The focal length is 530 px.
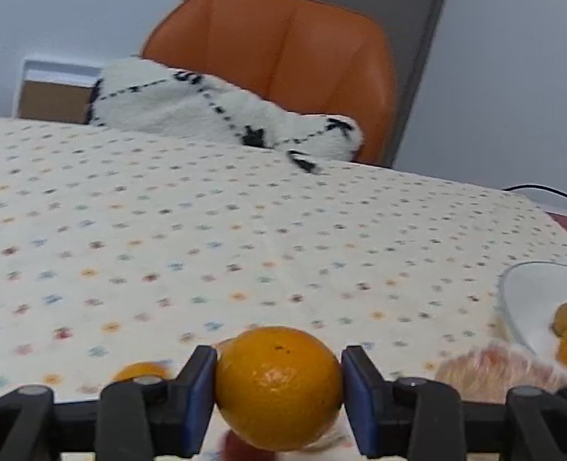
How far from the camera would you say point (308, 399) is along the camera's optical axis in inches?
5.11

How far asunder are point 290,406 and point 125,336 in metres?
0.144

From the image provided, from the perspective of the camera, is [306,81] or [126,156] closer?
[126,156]

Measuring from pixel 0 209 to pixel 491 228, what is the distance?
44.5 cm

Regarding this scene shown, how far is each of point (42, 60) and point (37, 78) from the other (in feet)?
0.333

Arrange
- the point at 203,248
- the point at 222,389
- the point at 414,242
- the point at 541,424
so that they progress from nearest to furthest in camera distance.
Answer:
the point at 541,424 → the point at 222,389 → the point at 203,248 → the point at 414,242

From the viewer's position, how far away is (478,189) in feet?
2.012

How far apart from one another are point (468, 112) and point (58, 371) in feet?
5.042

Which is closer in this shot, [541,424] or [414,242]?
[541,424]

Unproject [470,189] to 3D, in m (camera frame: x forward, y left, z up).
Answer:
(0.604, -0.225, 0.049)

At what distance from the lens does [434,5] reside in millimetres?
1689

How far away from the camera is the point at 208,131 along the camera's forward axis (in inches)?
32.98

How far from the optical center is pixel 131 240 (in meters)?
0.327

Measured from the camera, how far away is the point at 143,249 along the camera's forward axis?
32.2cm

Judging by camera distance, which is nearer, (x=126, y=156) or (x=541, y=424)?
(x=541, y=424)

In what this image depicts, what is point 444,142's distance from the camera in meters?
1.643

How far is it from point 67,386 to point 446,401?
0.174m

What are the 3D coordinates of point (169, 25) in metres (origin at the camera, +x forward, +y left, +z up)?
(0.898, 0.209, 0.376)

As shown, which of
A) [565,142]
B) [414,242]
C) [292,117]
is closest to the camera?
[414,242]

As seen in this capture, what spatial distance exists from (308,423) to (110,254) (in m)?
0.213

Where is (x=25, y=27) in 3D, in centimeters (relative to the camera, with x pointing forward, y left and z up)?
(143.0, 81.5, 64.4)

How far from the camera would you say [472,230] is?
19.15 inches

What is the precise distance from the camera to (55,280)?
0.271 meters
